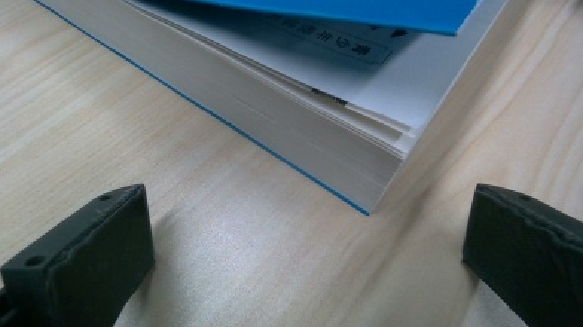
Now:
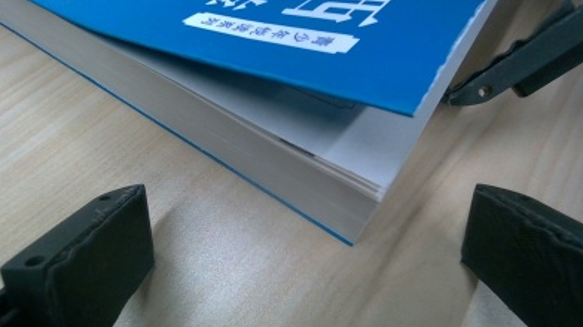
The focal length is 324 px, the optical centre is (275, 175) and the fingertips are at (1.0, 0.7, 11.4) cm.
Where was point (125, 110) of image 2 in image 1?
[153, 84]
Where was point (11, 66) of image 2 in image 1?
[46, 40]
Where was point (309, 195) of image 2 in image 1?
[330, 163]
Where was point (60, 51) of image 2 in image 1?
[94, 27]
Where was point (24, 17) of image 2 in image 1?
out of view
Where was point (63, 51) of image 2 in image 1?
[97, 26]
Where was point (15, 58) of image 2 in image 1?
[50, 34]
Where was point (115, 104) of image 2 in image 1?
[143, 78]
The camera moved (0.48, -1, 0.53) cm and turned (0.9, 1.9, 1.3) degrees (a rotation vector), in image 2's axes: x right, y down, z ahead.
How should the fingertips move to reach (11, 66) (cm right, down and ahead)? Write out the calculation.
Same point in image 1: (46, 40)
Lens distortion: small
Without the rotation = (46, 40) rotated by (-0.9, -1.9, -1.3) degrees = (28, 48)
Disparity in y = 48 - 66 = -18 px
Pixels from centre = 48 - 175 = -127 px
Depth = (focal length * move down - pixels from centre * move ahead) / disparity = (324 * (-1) - (-127) * 0.53) / (-18) = (-324 - (-67.31)) / (-18) = -256.69 / (-18) = 14.3 cm
Right of the camera ≈ -11.8 cm
Down from the camera ≈ -4.9 cm
From the fingertips = (right, down, depth) - fingertips = (-11.8, -4.9, 14.3) - (1.0, 0.7, 11.4) = (-12.8, -5.6, 2.9) cm
Between the fingers? no
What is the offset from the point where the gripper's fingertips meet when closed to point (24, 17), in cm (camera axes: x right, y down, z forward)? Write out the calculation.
Same point in image 1: out of view, so can't triangulate
Depth by eye ≈ 12.5 cm
Right of the camera ≈ -9.8 cm
Down from the camera ≈ -6.2 cm
From the fingertips = (right, down, depth) - fingertips = (-9.8, -6.2, 12.5) - (1.0, 0.7, 11.4) = (-10.8, -6.9, 1.1) cm
Between the fingers? no
